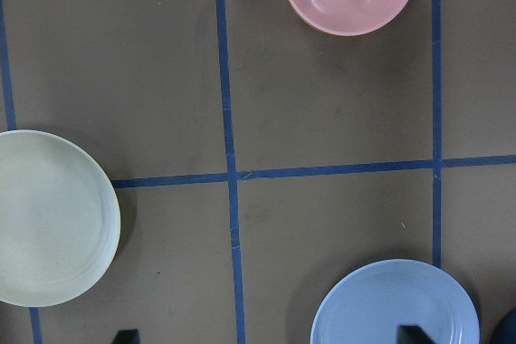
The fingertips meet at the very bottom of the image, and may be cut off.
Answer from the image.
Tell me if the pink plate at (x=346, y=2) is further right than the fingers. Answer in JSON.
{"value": true}
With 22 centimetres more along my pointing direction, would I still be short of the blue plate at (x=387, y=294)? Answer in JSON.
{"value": true}
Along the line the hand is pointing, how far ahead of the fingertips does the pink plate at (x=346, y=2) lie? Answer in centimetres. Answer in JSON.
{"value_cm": 31.8}
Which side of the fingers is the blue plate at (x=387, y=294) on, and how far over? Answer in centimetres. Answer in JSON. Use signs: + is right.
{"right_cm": 17.0}
